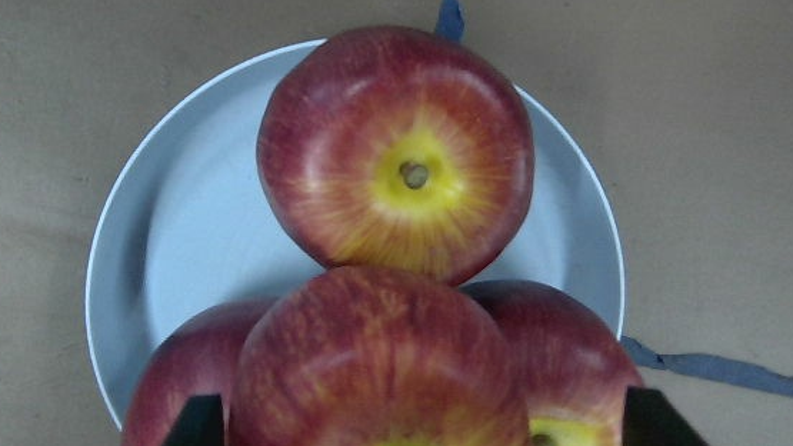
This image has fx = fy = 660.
(1) Suppose you drive the end effector forward by 200 millimeters. Would you still come up short of the plate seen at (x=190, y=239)?
Solution: no
(2) Please report the distance between the fingertips and the apple seen at (x=393, y=143).
Solution: About 65 millimeters.
(3) I need to point straight at the plate. How much left/right, how much up/down?
Solution: Move 75 millimeters to the left and 26 millimeters up to align with the plate.
